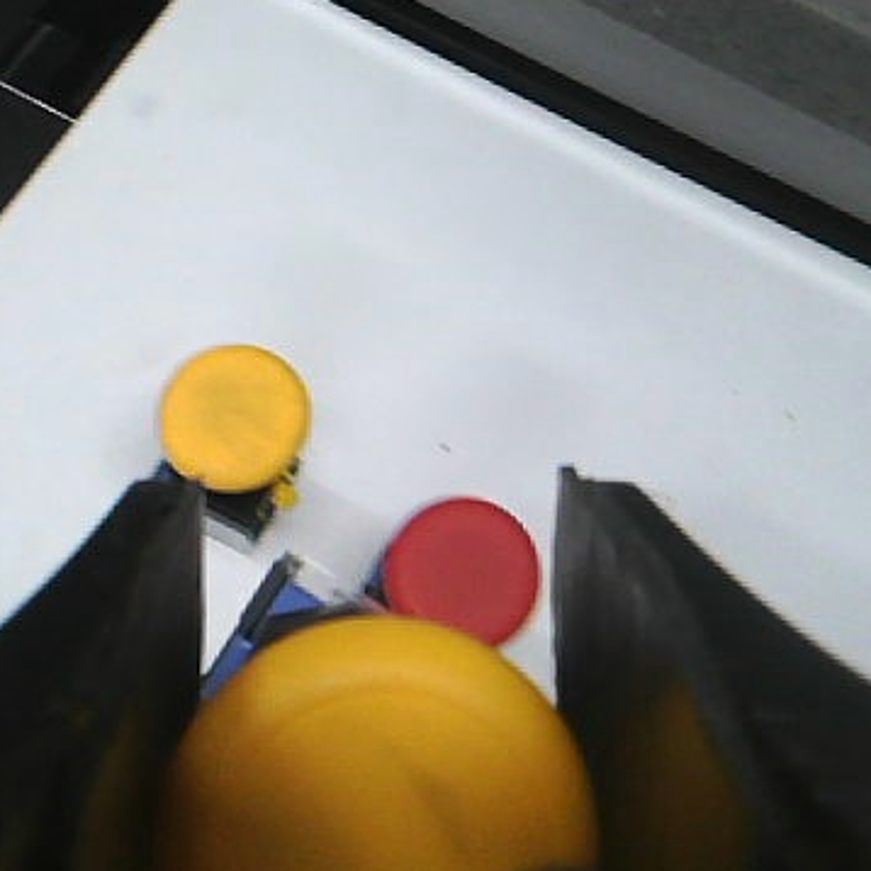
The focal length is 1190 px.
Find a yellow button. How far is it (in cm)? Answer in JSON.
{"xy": [234, 407], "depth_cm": 29.1}
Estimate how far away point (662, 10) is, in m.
0.37
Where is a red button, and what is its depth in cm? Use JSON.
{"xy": [461, 565], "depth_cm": 28.2}
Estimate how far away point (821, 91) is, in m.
0.37
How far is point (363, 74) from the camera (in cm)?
43.1
